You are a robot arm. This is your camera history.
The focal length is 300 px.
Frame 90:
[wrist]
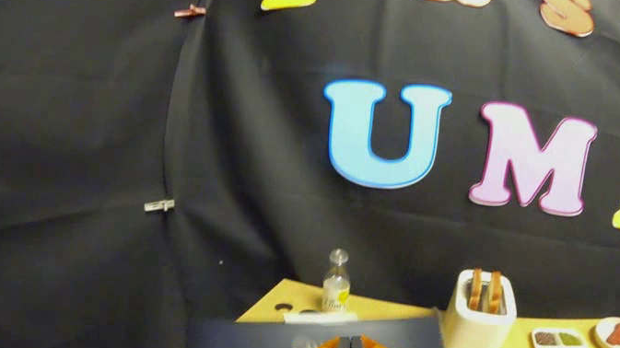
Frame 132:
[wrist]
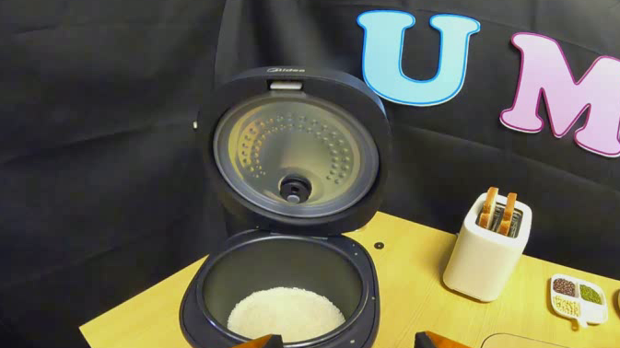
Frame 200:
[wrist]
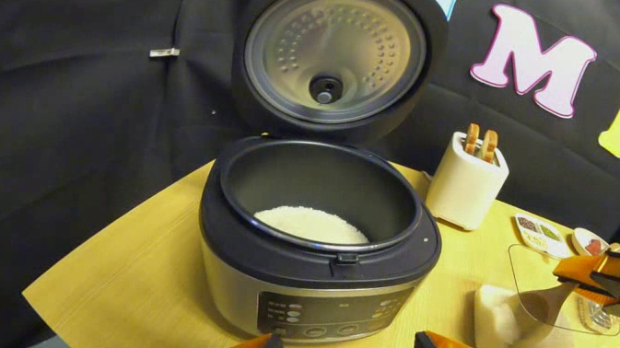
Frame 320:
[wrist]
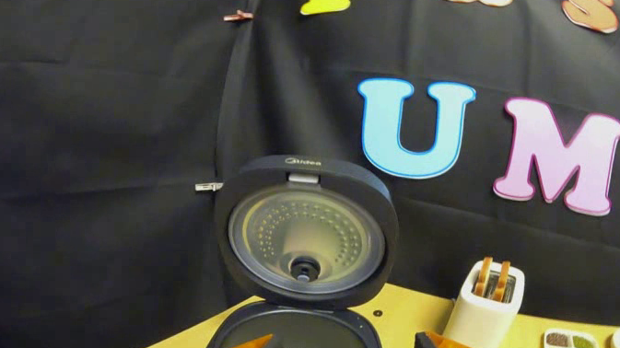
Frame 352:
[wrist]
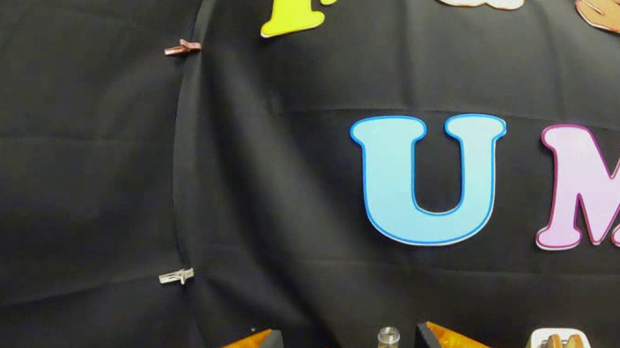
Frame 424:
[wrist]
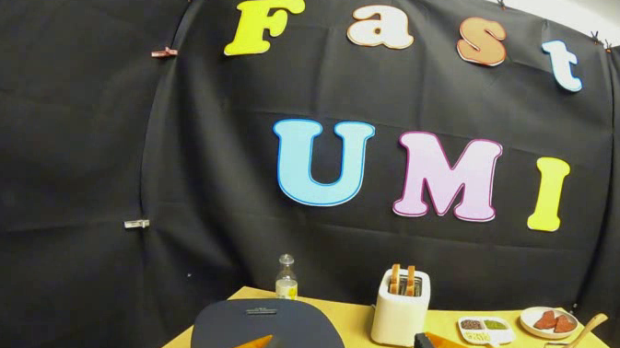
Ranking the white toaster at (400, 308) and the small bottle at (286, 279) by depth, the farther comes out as the small bottle.
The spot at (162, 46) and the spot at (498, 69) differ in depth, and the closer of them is the spot at (498, 69).
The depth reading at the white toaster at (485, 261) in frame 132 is 40.2 cm.
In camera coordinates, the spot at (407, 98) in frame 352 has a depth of 57.2 cm.
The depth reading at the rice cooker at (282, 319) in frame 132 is 34.9 cm.
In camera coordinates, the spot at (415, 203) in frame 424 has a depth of 84.3 cm.
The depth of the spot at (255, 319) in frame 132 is 34.5 cm.
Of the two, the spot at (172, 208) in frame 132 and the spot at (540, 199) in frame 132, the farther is the spot at (172, 208) in frame 132.
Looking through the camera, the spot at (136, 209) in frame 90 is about 74.2 cm away.
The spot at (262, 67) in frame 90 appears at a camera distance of 81.1 cm.
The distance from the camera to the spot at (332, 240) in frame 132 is 39.3 cm.
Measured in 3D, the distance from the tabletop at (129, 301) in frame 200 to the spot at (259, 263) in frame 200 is 20.2 cm.
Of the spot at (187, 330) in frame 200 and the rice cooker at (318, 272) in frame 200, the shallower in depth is the rice cooker at (318, 272) in frame 200.
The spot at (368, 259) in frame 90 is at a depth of 72.0 cm.
